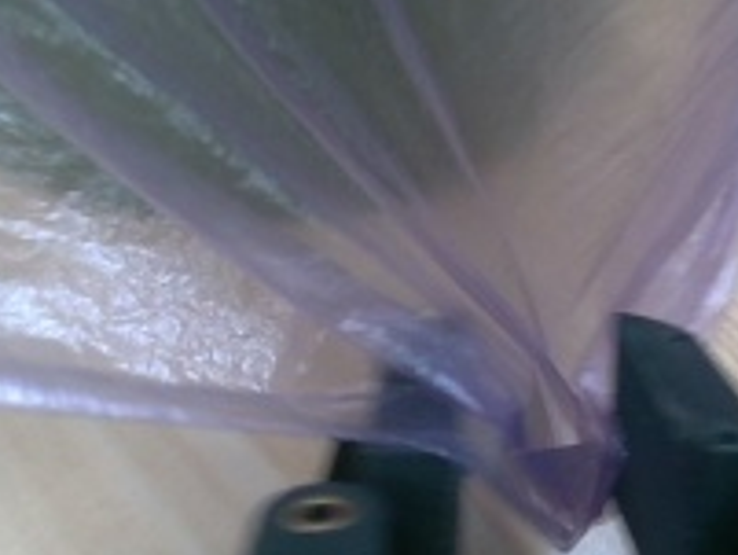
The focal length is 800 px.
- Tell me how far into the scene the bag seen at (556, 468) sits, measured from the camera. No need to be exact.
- 0.10 meters, roughly.
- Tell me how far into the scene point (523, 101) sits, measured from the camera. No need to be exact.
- 0.18 meters, roughly.
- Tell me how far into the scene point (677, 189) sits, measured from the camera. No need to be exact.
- 0.16 meters, roughly.
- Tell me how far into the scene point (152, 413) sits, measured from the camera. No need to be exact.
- 0.12 meters, roughly.
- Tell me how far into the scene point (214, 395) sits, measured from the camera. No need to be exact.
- 0.10 meters, roughly.
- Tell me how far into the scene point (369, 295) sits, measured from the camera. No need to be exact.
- 0.13 meters, roughly.
